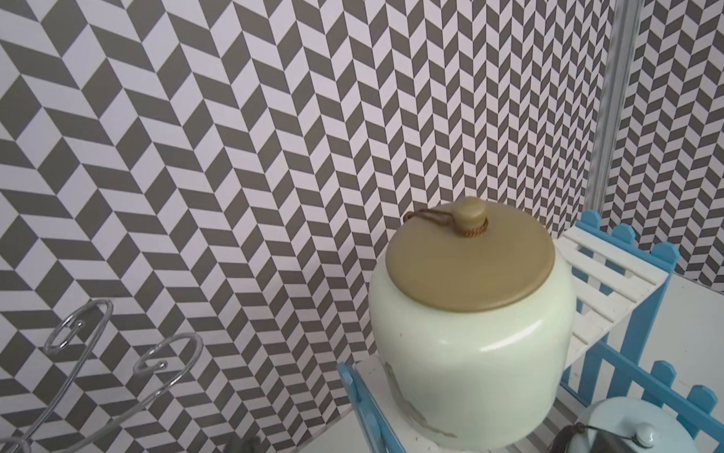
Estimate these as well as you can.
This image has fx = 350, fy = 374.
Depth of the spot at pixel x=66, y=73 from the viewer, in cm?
about 27.9cm
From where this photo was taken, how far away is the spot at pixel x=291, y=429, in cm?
about 52.1cm
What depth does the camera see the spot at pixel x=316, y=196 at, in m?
about 0.411m
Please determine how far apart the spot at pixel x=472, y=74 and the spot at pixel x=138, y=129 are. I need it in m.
about 0.372m
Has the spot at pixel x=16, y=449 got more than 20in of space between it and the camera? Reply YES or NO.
NO
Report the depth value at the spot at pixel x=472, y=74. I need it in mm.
about 457mm
